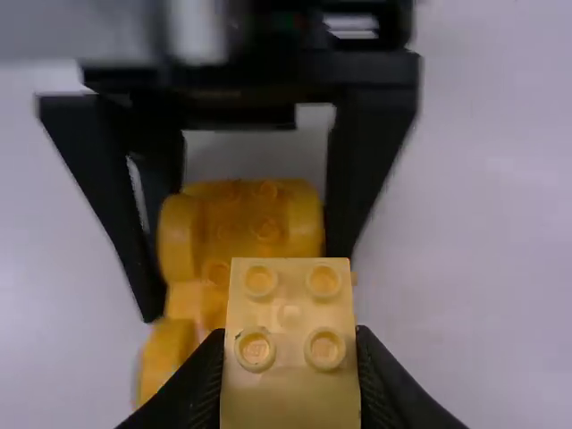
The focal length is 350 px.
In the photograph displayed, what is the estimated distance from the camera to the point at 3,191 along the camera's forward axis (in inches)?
6.49

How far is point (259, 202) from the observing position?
12.7 centimetres

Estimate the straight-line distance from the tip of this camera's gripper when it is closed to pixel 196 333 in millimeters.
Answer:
34

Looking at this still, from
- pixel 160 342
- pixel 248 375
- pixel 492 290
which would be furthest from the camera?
pixel 492 290

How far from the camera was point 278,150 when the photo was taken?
6.76 inches

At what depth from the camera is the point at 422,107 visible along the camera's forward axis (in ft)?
0.60

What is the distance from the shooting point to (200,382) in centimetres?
6.6

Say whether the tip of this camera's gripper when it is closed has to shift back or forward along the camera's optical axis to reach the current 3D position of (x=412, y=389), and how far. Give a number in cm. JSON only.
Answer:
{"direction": "back", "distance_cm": 3.4}

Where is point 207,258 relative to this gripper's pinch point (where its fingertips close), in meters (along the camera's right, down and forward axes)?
(-0.028, -0.021, 0.026)

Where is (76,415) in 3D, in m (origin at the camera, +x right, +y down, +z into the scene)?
(-0.074, 0.069, 0.121)

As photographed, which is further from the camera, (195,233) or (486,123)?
(486,123)

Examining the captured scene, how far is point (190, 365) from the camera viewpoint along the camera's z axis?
0.234 feet

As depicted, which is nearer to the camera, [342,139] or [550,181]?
[342,139]

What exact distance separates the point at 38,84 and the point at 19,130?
0.03 meters

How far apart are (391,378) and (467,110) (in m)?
0.16

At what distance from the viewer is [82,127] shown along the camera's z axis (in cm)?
9.4

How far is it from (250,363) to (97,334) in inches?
3.32

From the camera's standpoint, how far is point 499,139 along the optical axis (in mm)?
172

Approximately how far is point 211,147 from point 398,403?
0.476 feet

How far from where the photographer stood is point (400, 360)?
12.7 centimetres

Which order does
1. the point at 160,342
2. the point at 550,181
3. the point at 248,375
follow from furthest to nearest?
the point at 550,181 → the point at 160,342 → the point at 248,375

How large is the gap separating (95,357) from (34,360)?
0.075ft

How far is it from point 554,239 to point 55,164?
23.2 cm

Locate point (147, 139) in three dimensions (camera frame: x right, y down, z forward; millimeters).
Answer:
(-48, -27, 120)

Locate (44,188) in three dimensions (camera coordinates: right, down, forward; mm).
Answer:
(-115, -15, 165)

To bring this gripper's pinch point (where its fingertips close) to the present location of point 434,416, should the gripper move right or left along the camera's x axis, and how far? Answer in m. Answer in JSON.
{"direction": "right", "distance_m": 0.022}
